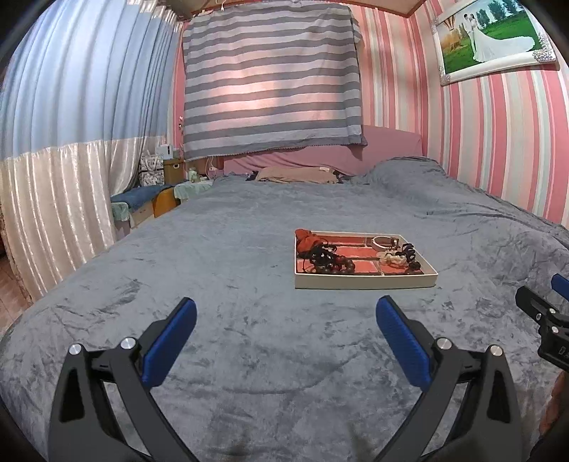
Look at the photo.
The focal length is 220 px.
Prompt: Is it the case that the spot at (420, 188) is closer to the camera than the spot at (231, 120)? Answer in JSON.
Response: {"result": true}

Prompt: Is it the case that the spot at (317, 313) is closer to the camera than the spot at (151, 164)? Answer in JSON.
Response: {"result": true}

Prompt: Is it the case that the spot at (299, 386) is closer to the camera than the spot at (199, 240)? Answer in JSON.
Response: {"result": true}

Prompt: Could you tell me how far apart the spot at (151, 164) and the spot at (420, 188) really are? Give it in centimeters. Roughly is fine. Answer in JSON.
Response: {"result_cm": 221}

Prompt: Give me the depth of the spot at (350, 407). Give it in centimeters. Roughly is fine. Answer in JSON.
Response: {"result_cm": 19}

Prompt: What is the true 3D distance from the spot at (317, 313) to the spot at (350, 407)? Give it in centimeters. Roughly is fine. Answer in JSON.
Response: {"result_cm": 18}

